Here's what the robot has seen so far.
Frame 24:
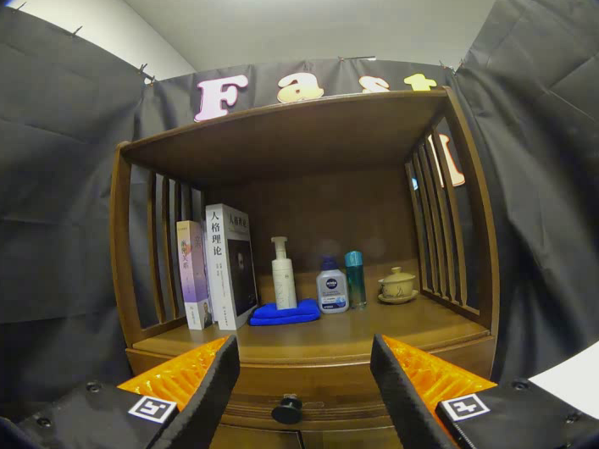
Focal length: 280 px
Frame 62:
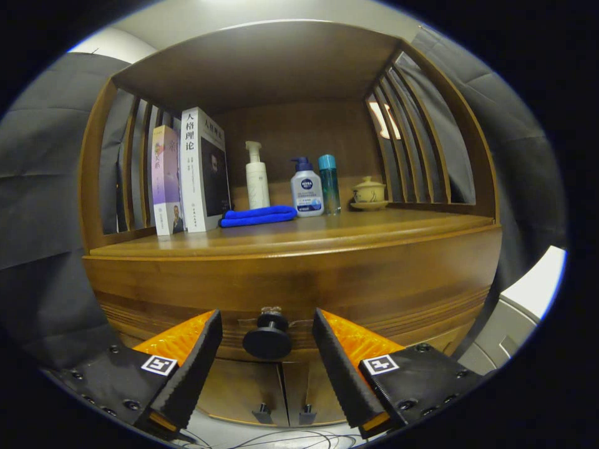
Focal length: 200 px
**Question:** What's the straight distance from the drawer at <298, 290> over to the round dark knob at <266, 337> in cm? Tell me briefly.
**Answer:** Estimated: 5.3 centimetres.

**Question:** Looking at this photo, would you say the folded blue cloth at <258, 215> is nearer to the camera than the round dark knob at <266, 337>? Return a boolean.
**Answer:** false

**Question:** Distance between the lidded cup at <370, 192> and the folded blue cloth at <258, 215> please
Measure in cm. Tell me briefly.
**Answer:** Around 23.2 centimetres, point to point.

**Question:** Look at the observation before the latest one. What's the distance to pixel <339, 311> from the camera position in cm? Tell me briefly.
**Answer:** Close to 52.2 centimetres.

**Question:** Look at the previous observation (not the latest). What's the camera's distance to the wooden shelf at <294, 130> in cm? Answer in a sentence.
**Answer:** It's 43.7 centimetres away.

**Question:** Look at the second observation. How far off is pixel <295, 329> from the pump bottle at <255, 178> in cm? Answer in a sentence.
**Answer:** My estimate is 31.8 centimetres.

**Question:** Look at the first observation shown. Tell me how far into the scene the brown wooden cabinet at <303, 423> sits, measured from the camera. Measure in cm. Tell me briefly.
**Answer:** Close to 27.5 centimetres.

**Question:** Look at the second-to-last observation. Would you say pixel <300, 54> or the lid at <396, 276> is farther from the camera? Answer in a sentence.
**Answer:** Pixel <300, 54> is farther.

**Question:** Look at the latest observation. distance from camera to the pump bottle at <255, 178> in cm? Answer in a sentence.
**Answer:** I'd say 38.5 centimetres.

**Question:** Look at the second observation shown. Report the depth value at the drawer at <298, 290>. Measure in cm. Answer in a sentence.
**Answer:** The camera is 16.3 centimetres from the drawer at <298, 290>.

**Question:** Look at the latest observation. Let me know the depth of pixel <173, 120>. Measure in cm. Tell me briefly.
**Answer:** 39.1 centimetres.

